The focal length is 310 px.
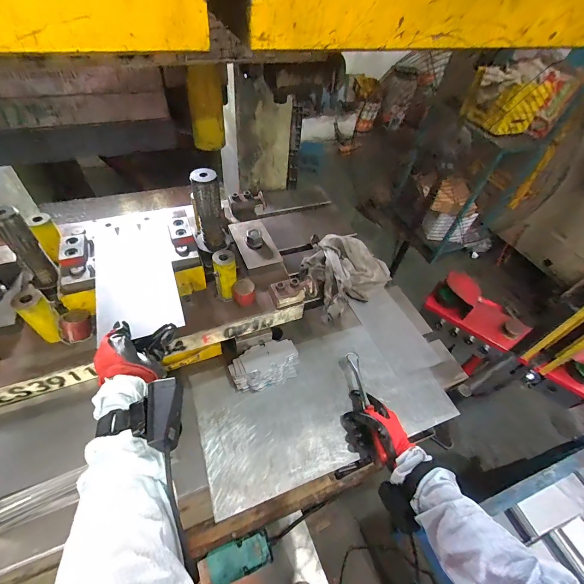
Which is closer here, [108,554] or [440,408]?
[108,554]

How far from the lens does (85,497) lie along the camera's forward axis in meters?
0.283

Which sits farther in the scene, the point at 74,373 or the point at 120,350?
the point at 74,373

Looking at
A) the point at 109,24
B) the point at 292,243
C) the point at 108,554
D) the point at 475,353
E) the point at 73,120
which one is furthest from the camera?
the point at 475,353

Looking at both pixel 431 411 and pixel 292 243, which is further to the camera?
pixel 292 243

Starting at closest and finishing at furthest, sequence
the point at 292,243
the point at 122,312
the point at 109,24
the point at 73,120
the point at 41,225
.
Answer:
1. the point at 109,24
2. the point at 73,120
3. the point at 122,312
4. the point at 41,225
5. the point at 292,243

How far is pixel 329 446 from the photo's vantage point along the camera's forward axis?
0.586 meters

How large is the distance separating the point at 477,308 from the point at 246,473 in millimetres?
936

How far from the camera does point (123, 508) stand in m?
0.274

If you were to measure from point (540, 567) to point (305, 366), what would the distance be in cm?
44.1

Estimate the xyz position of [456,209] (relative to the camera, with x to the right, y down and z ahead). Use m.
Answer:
(1.045, -0.526, 1.985)

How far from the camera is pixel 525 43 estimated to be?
239 millimetres

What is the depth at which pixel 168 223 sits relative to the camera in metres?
0.608

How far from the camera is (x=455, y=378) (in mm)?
719

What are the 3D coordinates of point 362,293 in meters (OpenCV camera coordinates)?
(0.184, 0.004, 0.813)

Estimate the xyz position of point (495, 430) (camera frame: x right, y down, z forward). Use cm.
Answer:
(103.9, 70.5, 159.4)

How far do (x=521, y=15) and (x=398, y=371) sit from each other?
2.003 feet

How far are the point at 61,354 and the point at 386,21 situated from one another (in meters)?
0.624

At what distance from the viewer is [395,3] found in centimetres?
18.6

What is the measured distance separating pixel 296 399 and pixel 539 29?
60.8cm

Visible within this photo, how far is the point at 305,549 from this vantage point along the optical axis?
1136 millimetres

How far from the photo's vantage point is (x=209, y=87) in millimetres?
344

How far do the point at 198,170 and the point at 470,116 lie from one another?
229.0cm
